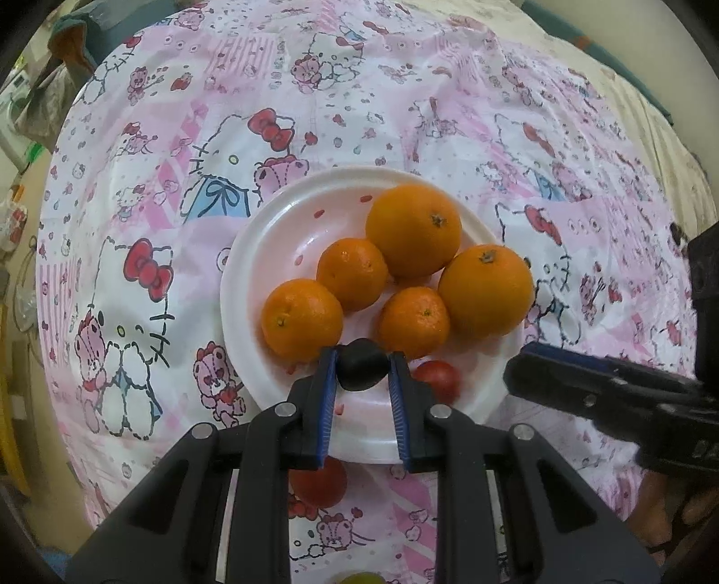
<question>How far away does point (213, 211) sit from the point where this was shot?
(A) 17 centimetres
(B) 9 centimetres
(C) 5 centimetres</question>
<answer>(A) 17 centimetres</answer>
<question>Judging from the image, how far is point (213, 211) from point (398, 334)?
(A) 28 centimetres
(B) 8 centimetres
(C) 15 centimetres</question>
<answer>(C) 15 centimetres</answer>
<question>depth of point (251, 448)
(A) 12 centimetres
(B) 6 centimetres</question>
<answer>(B) 6 centimetres</answer>
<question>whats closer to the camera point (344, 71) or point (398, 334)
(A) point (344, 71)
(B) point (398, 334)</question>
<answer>(B) point (398, 334)</answer>
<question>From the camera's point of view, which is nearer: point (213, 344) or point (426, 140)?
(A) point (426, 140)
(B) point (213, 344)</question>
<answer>(B) point (213, 344)</answer>
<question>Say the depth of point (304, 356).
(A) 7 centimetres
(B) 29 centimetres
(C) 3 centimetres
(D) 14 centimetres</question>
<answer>(D) 14 centimetres</answer>
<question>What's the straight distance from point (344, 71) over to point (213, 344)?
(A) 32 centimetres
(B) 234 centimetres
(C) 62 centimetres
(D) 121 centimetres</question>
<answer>(A) 32 centimetres</answer>
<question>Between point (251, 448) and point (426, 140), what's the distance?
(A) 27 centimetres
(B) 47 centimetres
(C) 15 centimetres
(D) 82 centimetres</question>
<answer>(A) 27 centimetres</answer>
